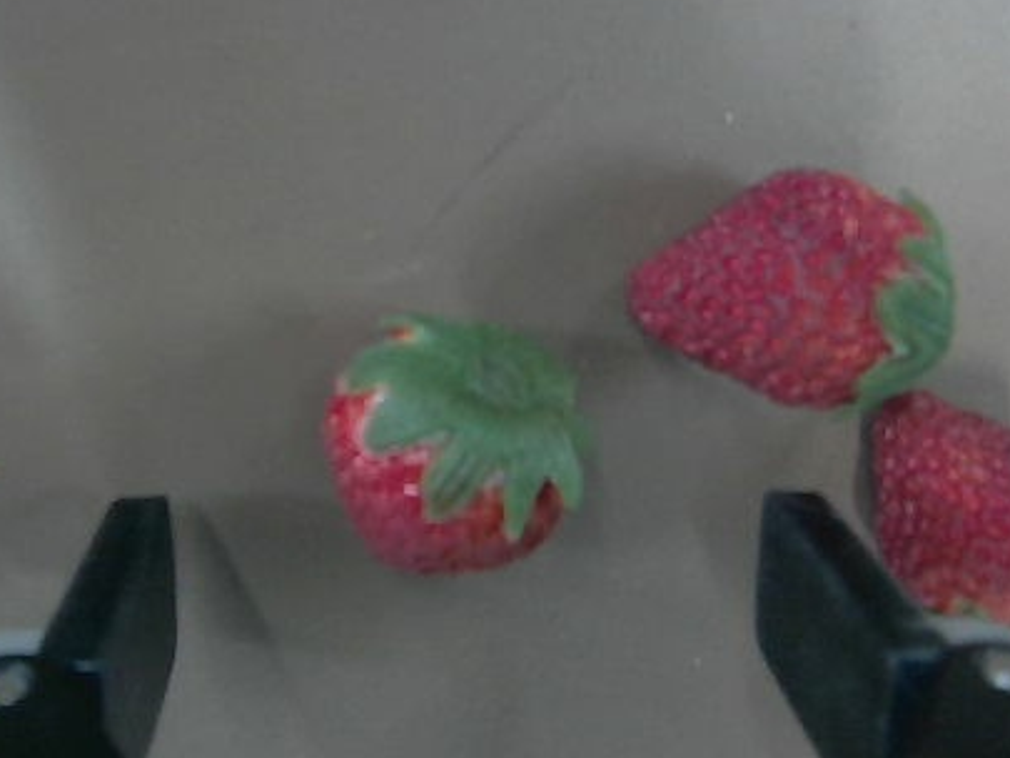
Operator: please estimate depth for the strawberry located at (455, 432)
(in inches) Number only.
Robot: 5
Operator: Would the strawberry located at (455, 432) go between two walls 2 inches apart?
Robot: yes
